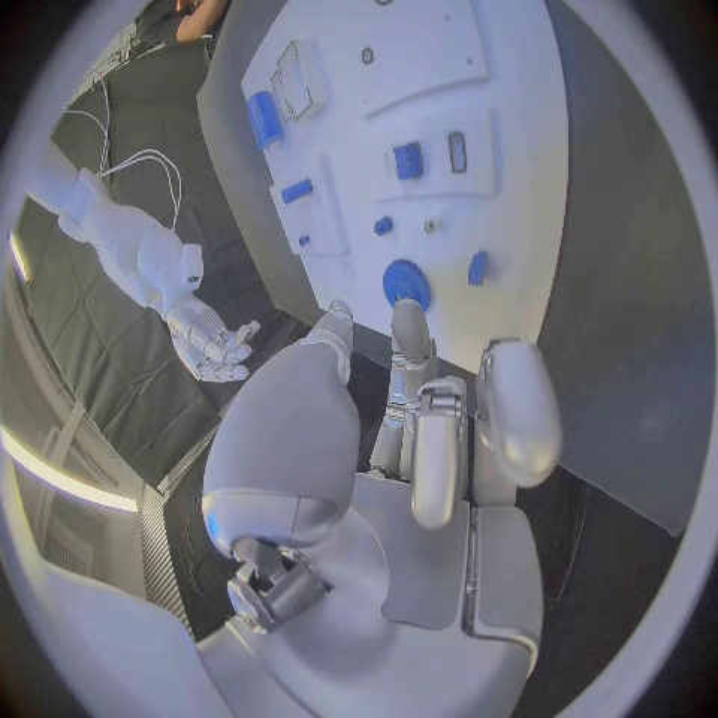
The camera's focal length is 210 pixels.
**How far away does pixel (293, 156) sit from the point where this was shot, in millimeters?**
Around 218 millimeters.

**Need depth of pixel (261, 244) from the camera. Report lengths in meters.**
Roughly 0.489 meters from the viewpoint.

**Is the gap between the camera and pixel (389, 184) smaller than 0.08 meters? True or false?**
False

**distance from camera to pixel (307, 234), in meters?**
Somewhere near 0.283 meters.

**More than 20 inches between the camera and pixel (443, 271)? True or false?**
False

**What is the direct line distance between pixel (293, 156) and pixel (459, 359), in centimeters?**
They're about 30.6 centimeters apart.

